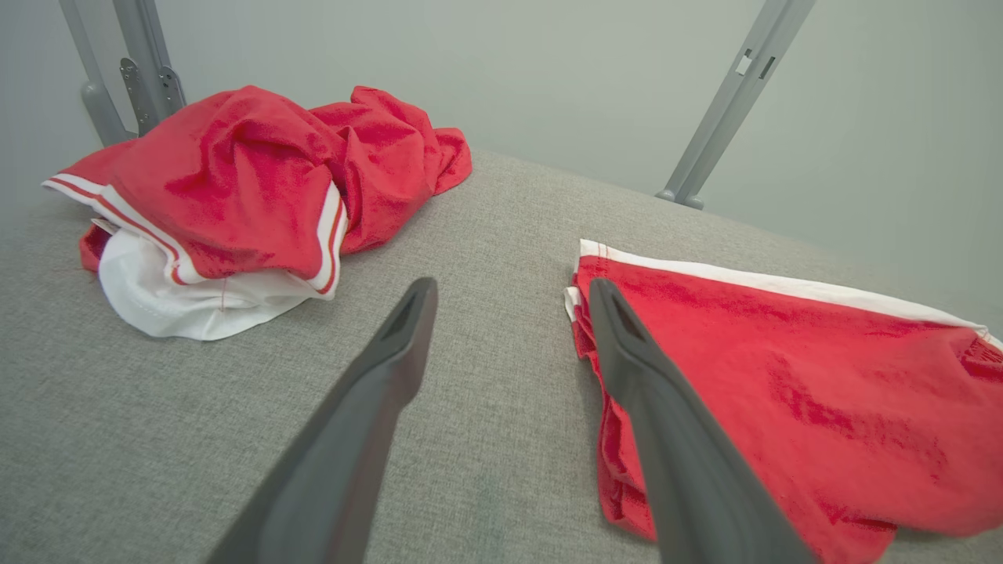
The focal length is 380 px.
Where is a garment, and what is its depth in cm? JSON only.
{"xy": [262, 186], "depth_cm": 18.7}
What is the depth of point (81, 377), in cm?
15.1
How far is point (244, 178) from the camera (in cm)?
18.3
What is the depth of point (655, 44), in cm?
55.5
